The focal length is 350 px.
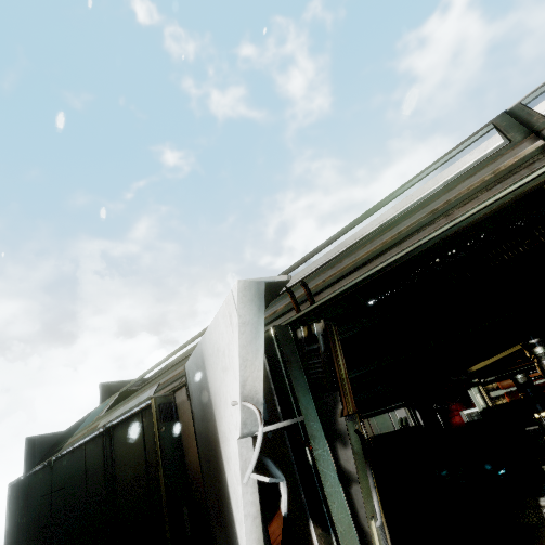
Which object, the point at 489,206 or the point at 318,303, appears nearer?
the point at 489,206

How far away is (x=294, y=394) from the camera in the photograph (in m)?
2.33

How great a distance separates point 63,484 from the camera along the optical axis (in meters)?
4.99

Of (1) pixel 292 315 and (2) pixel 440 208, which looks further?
(1) pixel 292 315

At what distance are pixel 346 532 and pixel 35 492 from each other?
21.3 ft

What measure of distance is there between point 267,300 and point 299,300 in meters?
0.90

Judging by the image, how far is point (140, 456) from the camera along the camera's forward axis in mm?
3481

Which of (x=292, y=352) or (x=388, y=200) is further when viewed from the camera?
(x=388, y=200)

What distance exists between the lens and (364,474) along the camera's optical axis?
7.38 feet

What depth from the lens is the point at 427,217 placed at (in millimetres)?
2245

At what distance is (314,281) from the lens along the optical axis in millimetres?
2940

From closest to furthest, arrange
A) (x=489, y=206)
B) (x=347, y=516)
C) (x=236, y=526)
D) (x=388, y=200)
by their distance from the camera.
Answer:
(x=489, y=206) → (x=236, y=526) → (x=347, y=516) → (x=388, y=200)

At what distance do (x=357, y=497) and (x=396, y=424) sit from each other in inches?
359

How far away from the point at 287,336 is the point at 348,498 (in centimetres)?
104

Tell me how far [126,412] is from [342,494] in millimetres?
2645

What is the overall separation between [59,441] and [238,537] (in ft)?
26.9

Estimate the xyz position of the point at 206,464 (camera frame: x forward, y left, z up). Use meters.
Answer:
(2.40, 0.46, -1.31)

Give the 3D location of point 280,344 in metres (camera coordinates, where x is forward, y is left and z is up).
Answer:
(2.47, -0.04, -0.50)

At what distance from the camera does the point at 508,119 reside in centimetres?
244

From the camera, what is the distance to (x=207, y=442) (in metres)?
2.35

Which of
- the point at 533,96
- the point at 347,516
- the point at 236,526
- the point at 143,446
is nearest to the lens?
the point at 236,526

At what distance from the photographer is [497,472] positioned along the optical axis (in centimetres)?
895

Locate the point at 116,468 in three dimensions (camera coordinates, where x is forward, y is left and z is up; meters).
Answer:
(3.83, 1.74, -2.17)
